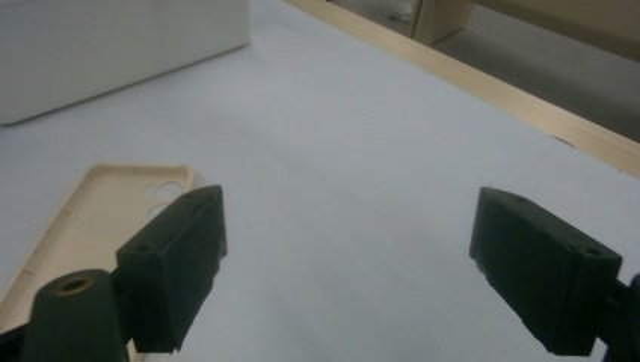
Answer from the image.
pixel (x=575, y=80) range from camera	1.729 m
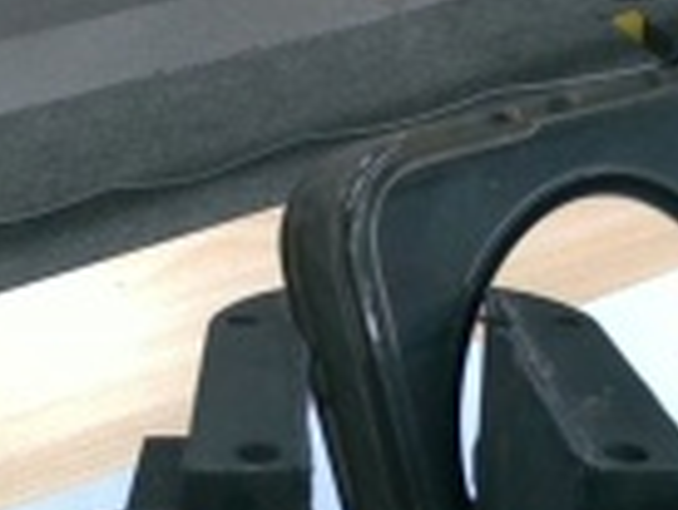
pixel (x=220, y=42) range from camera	1.677 m
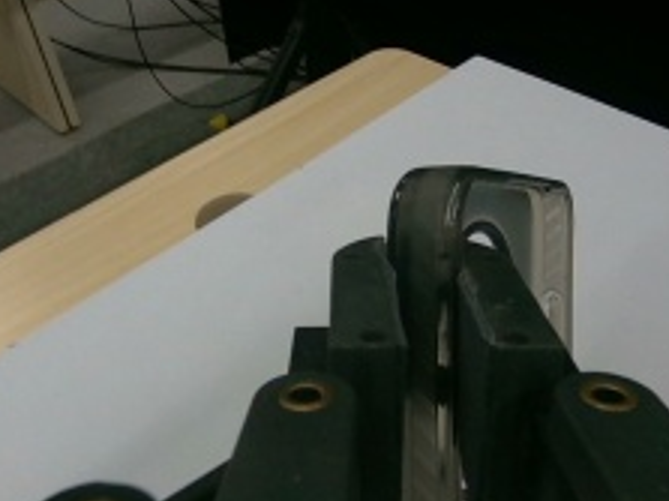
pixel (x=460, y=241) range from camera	0.104 m
